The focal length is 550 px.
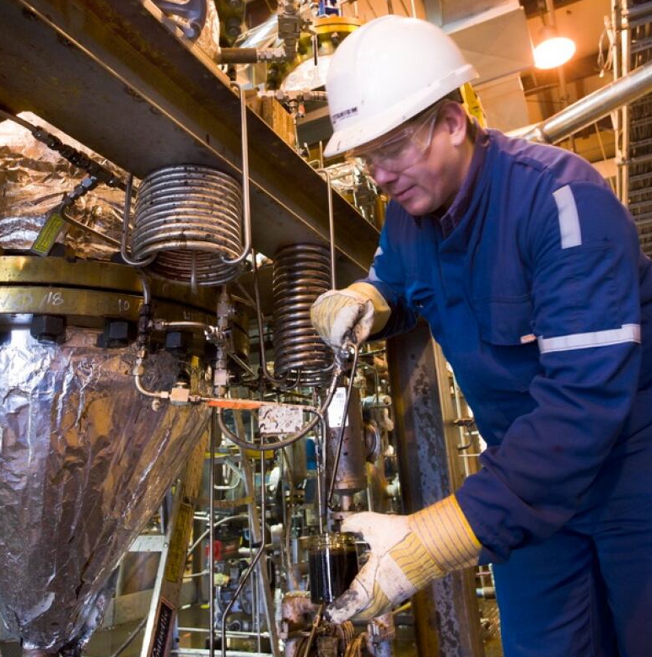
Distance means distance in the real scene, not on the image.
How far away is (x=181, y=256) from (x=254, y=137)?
29cm

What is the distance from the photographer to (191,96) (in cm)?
101

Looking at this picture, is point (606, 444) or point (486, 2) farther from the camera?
point (486, 2)

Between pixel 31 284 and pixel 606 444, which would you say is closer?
pixel 606 444

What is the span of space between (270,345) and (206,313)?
1.27 metres

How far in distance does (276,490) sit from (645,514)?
2790 millimetres

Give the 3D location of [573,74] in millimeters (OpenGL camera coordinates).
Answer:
(2153, 2205, -4798)

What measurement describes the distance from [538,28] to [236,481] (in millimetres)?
4058

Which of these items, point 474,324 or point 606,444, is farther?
point 474,324

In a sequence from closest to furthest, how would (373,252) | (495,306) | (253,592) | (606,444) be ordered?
(606,444)
(495,306)
(373,252)
(253,592)

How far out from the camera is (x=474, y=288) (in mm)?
979

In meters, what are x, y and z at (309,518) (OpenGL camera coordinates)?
(-0.10, -1.21, -3.51)

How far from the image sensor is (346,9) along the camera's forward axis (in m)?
2.57

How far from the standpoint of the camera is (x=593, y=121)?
189 cm

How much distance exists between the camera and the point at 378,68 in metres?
0.95

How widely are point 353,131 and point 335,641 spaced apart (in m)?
1.15

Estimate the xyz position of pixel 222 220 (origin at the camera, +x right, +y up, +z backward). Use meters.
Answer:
(-0.19, 0.20, -1.00)

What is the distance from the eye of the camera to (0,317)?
1006 mm

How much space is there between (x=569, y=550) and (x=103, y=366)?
0.93 meters

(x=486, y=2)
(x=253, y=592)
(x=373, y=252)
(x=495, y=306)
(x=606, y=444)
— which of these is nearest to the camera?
(x=606, y=444)

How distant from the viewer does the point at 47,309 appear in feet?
3.31

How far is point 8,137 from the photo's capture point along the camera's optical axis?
3.84 feet

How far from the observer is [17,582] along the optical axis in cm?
105
